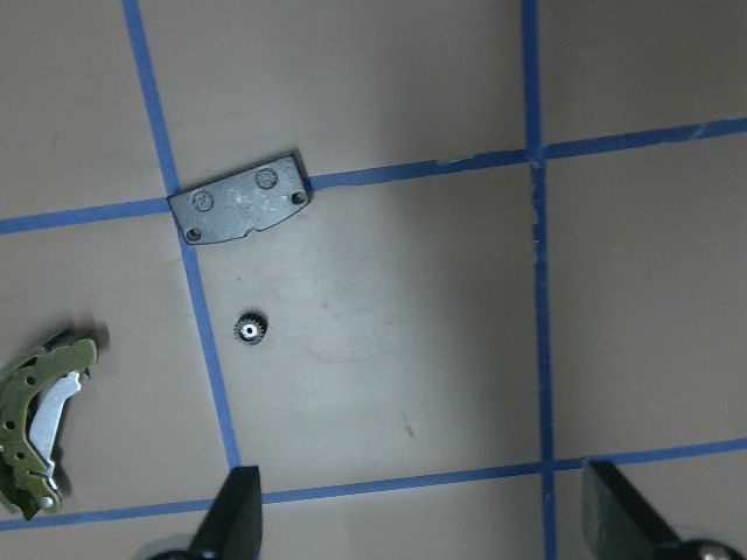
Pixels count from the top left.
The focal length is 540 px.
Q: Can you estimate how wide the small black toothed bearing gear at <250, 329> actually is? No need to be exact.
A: 2 centimetres
